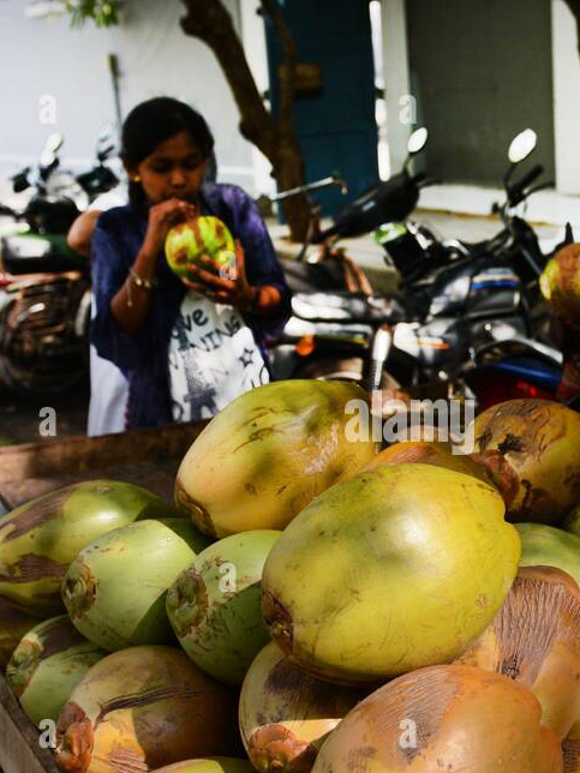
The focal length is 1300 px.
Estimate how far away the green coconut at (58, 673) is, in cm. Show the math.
Endpoints: (76, 629), (19, 704)
Actual size: about 14.0 cm
Size in pixels = sqrt((76 - 19)^2 + (704 - 629)^2) = 94 px
Depth = focal length * actual size / size in pixels = 1300 * 14.0 / 94 = 193.6 cm
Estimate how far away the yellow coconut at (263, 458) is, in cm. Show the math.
Endpoints: (190, 519), (360, 386)
Actual size: about 32.9 cm
Size in pixels = sqrt((360 - 190)^2 + (519 - 386)^2) = 216 px
Depth = focal length * actual size / size in pixels = 1300 * 32.9 / 216 = 198.0 cm
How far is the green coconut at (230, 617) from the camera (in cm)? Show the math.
Endpoints: (232, 535), (232, 686)
Actual size: about 20.2 cm
Size in pixels = 686 - 535 = 151 px
Depth = focal length * actual size / size in pixels = 1300 * 20.2 / 151 = 173.9 cm
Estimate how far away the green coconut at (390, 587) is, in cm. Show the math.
Endpoints: (262, 569), (518, 569)
Actual size: about 29.9 cm
Size in pixels = 518 - 262 = 256 px
Depth = focal length * actual size / size in pixels = 1300 * 29.9 / 256 = 151.8 cm
